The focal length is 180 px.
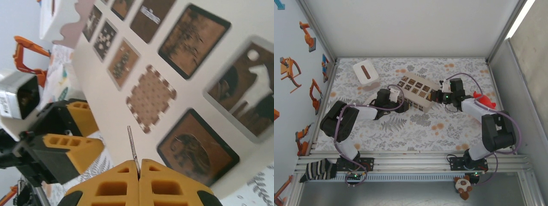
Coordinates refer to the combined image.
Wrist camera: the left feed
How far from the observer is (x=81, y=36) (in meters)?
0.250

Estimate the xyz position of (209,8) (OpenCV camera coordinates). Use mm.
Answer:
(44, -56, 109)

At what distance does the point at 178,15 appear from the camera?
126mm

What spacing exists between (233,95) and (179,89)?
3.3cm

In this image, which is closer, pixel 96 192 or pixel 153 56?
pixel 96 192

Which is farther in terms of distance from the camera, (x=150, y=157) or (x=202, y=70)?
(x=150, y=157)

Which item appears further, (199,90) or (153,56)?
(153,56)

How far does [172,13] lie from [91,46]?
0.123 meters

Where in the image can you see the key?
[132, 148]

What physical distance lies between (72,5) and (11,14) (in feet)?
1.370

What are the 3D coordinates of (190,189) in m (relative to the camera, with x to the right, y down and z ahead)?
(0.019, 0.031, 0.064)

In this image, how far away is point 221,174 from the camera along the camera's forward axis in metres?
0.093

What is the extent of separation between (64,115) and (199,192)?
237 millimetres

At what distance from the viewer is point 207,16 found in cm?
10.9

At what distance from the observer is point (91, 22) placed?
23.3 cm

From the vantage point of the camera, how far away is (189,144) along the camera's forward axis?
0.108 meters

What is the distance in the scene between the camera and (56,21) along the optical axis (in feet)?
1.181

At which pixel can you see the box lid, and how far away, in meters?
(151, 97), 0.135 meters

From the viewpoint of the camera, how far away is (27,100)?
202mm
